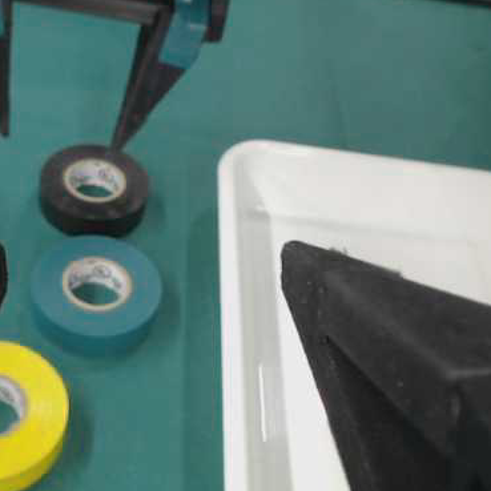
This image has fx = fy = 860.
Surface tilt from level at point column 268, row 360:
5°
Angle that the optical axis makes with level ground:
44°
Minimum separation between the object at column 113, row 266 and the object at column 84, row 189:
1cm
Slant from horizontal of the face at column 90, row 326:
2°
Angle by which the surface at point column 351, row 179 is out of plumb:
15°
